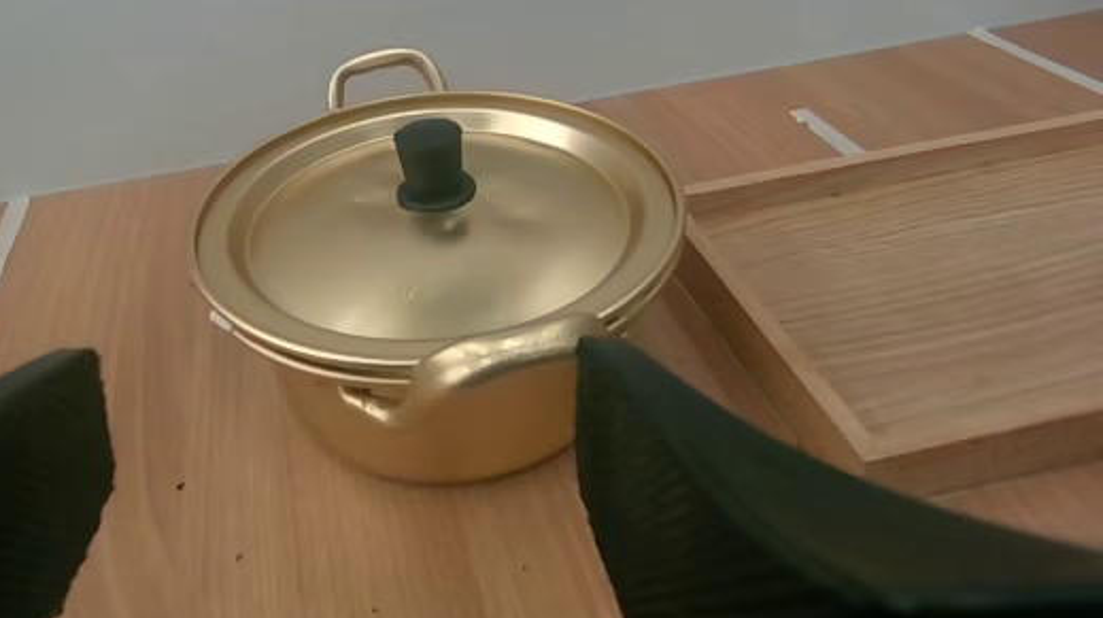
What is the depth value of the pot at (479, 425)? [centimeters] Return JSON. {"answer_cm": 24.9}
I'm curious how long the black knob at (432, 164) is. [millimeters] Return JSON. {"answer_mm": 33}
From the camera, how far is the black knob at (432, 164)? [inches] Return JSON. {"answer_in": 10.9}
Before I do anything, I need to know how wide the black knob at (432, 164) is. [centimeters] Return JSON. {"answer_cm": 2.1}
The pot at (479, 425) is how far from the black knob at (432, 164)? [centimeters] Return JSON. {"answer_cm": 8.6}
